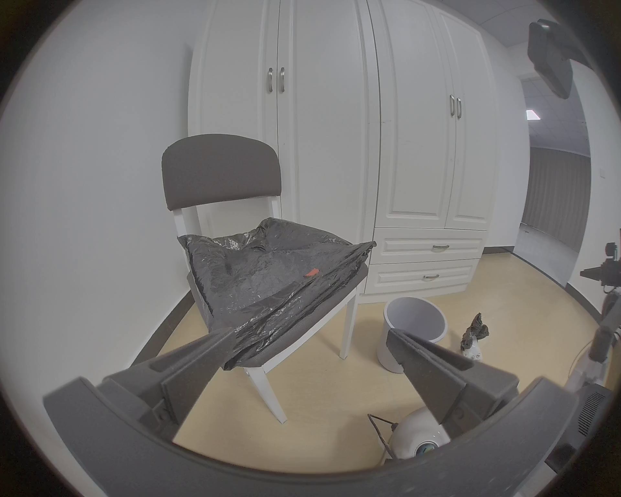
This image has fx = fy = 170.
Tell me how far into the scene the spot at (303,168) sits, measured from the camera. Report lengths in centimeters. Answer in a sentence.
Relative to the camera, the spot at (303,168) sits at a depth of 60.9 cm.
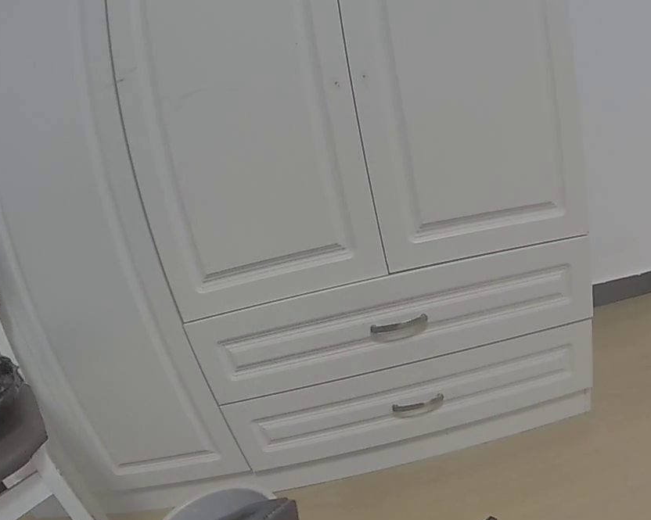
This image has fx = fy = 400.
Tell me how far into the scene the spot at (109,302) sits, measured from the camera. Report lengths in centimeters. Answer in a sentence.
Relative to the camera, the spot at (109,302) sits at a depth of 79.2 cm.
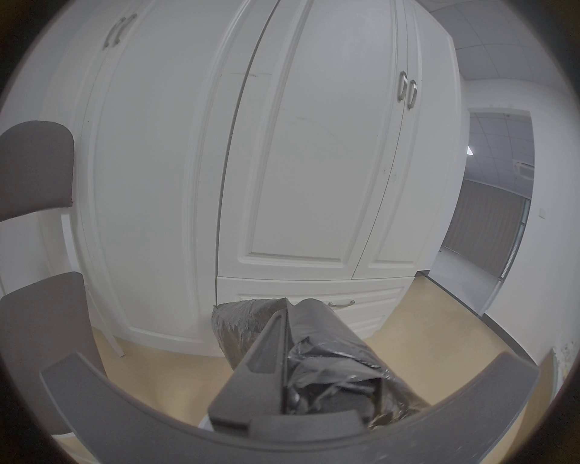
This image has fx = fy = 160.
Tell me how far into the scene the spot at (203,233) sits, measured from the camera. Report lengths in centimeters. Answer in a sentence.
Relative to the camera, the spot at (203,233) sits at a depth of 30.9 cm.
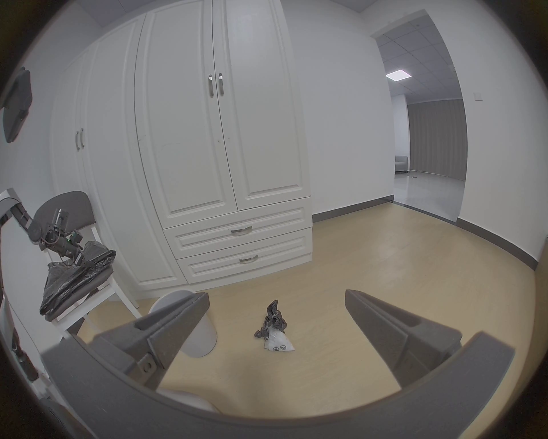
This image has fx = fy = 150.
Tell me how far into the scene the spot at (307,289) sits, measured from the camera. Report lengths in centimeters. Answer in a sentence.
Relative to the camera, the spot at (307,289) sits at a depth of 74.9 cm.
